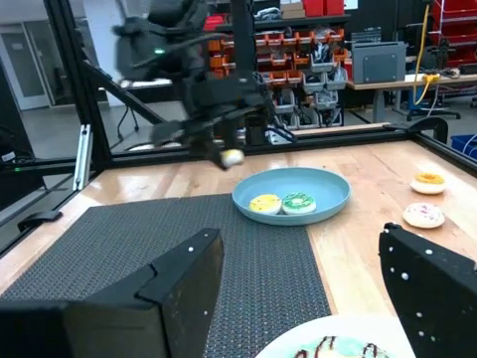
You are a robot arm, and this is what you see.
Operator: Distance the end effector must still advance to draw even with the white donut at pixel column 423, row 215?
[A] 274 mm
[B] 522 mm
Robot: A
Operator: Needed: the hand-frame displacement taking the fingertips to the round white plate at pixel column 373, row 328.
[A] right: 68 mm, down: 138 mm, forward: 97 mm
[B] left: 68 mm, up: 138 mm, forward: 97 mm
[C] right: 68 mm, up: 138 mm, forward: 97 mm
[D] left: 68 mm, down: 138 mm, forward: 97 mm
Robot: A
Operator: How far forward until the jaws are level with the mint-iced donut at pixel column 298, row 203?
[A] 335 mm
[B] 688 mm
Robot: A
Operator: Estimate how far the white donut at pixel column 423, row 215 sits to the left or right of the gripper tips.
[A] right: 183 mm
[B] left: 183 mm
Robot: A
